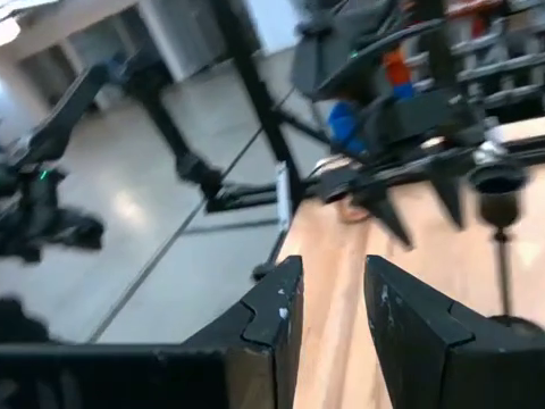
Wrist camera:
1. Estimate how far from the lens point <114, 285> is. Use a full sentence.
From the lens, point <114, 285> is about 2719 millimetres away.
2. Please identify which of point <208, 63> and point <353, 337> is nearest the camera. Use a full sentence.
Of point <208, 63> and point <353, 337>, the shallower in depth is point <353, 337>.
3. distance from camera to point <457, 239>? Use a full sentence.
The camera sees point <457, 239> at a depth of 592 millimetres.
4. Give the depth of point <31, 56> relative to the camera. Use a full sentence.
Relative to the camera, point <31, 56> sits at a depth of 5330 millimetres.
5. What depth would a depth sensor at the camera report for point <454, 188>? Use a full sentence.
Point <454, 188> sits 359 millimetres from the camera.
